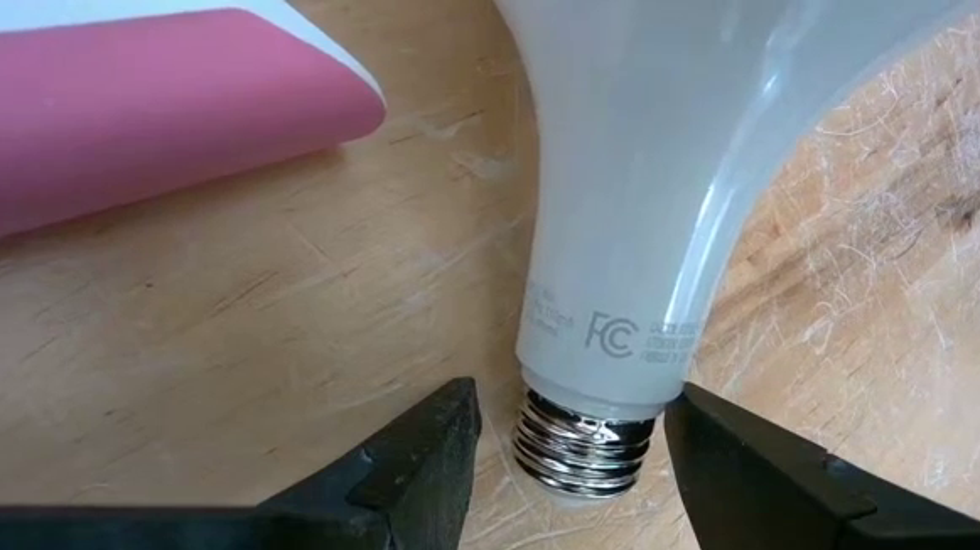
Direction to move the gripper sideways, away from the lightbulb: left.
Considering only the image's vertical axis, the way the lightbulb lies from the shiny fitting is up.
